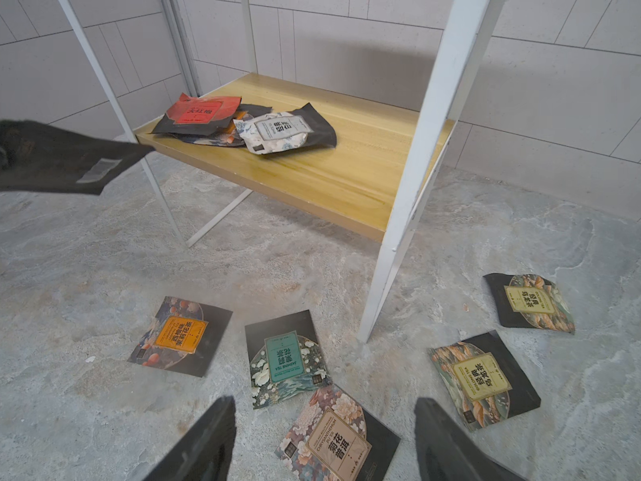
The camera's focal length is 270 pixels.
For the fingertips to be even with the white frame leg seen at <430, 119>, the arm must advance 3 inches.
The end effector points straight at the white frame leg seen at <430, 119> after shifting 2 inches to the right and 3 inches up.
In the photo, the dark tea bag seen at <531, 304> is found to the right of the gripper.
Depth-wise, along the approach, the dark tea bag seen at <531, 304> lies in front of the fingers by 9 inches.
